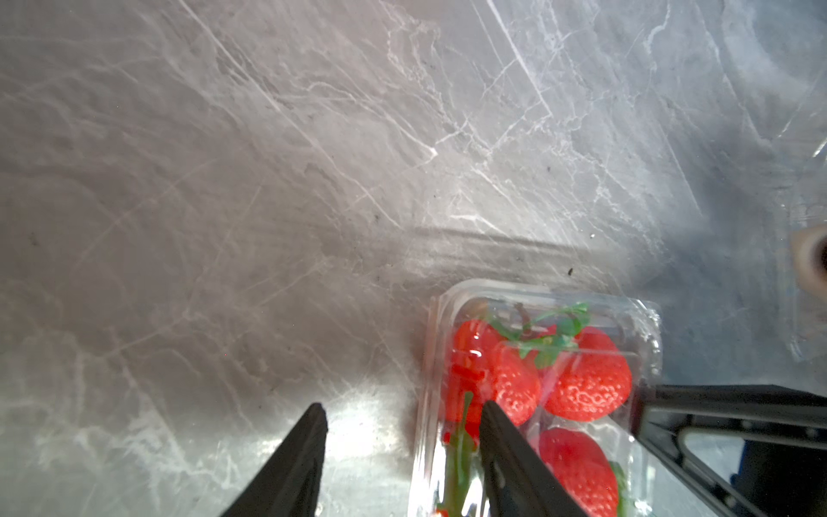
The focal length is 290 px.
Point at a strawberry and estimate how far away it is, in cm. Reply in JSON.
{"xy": [590, 378], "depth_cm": 12.8}
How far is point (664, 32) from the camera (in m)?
0.174
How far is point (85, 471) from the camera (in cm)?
10.0
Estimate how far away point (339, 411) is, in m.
0.123
